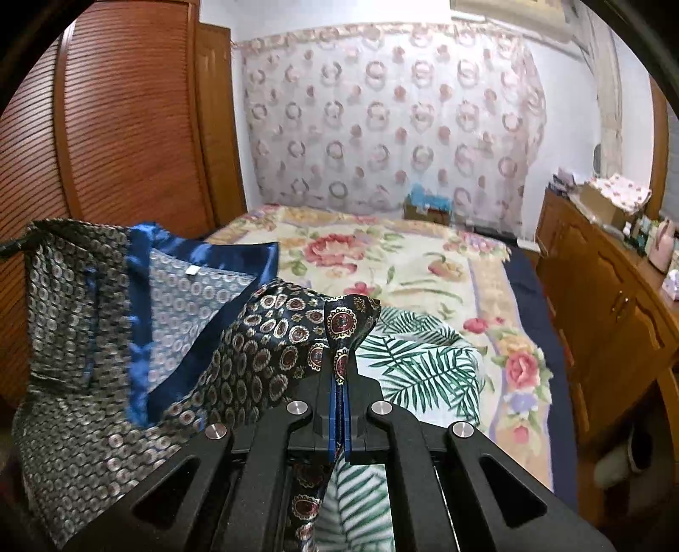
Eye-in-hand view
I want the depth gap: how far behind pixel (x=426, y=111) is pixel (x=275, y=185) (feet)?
2 feet
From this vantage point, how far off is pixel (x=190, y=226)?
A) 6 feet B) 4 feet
B)
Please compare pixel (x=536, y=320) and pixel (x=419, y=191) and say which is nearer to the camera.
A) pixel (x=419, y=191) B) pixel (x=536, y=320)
B)
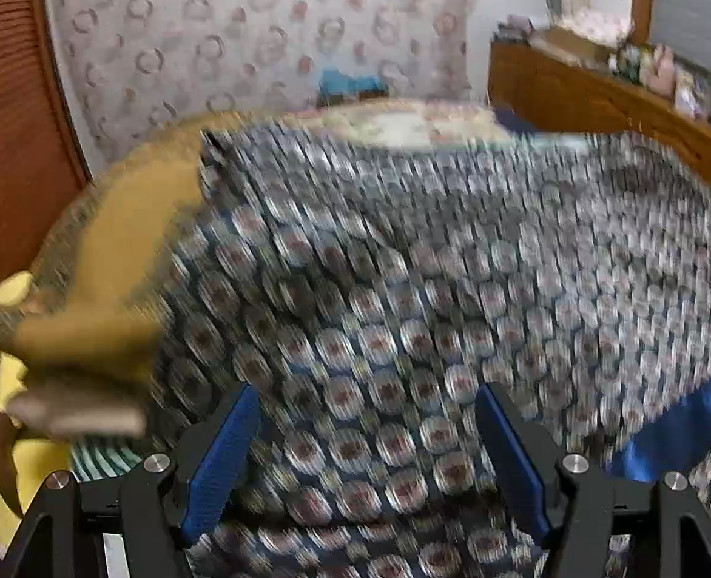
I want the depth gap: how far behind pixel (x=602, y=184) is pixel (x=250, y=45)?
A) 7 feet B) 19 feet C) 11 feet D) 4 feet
D)
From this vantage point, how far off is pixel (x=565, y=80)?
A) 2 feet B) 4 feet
B)
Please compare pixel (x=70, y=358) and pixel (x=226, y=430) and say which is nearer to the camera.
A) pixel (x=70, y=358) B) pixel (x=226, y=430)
B)
